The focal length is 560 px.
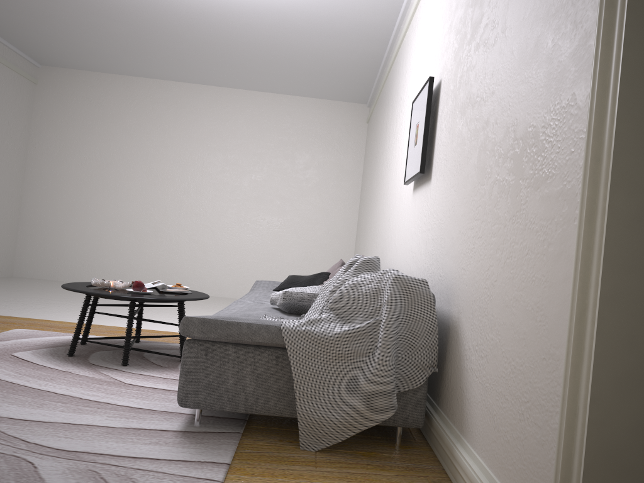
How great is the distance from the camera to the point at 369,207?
6.92 metres

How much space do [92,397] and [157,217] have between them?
6136 mm

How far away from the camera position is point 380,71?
22.9 feet

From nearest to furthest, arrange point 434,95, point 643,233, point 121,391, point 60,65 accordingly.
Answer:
1. point 643,233
2. point 121,391
3. point 434,95
4. point 60,65

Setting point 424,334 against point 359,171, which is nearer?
point 424,334

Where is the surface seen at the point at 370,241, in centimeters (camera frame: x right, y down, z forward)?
(30, 0, 640)

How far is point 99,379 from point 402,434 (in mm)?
1654

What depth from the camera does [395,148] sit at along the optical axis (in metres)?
5.04

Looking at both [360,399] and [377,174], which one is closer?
[360,399]

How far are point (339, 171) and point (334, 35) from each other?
2.81 m

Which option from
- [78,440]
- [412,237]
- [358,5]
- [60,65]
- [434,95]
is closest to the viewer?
[78,440]

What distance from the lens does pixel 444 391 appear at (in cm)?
245

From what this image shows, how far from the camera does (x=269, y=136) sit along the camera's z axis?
8.61m

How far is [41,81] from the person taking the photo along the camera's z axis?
27.7 ft

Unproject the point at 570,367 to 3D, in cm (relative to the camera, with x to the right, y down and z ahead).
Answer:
(52, 29, 128)

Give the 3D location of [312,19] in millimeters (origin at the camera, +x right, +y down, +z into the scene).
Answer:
(-324, -2294, 5734)

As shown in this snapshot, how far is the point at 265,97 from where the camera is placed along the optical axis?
28.3 feet

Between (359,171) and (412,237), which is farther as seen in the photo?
(359,171)

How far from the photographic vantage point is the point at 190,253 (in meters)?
8.51

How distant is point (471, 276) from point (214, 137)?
7.04 metres

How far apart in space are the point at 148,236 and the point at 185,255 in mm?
637

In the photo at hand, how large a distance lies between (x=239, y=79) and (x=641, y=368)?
767 cm

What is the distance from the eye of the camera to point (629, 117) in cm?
124
